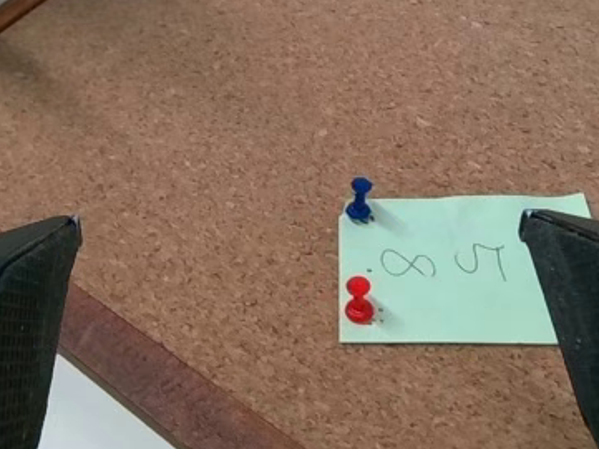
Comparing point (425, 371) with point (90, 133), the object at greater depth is point (90, 133).
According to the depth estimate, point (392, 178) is 22.1 cm from the camera.
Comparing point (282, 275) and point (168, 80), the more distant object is point (168, 80).
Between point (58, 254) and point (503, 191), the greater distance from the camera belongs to point (503, 191).
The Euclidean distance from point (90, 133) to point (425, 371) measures 15.2 cm.
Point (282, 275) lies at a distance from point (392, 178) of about 5.1 cm.
